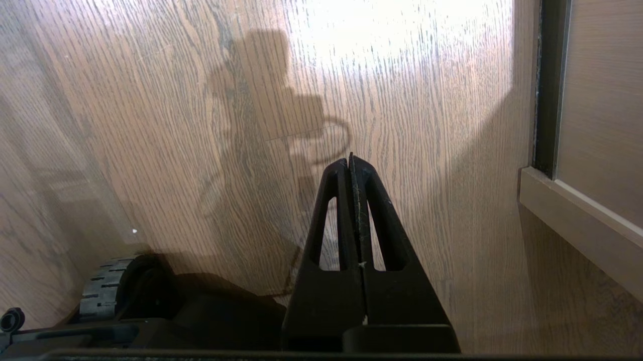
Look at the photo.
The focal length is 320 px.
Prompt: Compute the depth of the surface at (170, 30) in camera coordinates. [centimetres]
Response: I'd say 40.6 centimetres.

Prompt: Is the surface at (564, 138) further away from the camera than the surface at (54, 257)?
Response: no

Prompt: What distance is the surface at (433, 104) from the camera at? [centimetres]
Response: The surface at (433, 104) sits about 44.5 centimetres away.

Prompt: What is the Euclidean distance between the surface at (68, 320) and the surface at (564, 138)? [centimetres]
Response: The distance is about 67.2 centimetres.

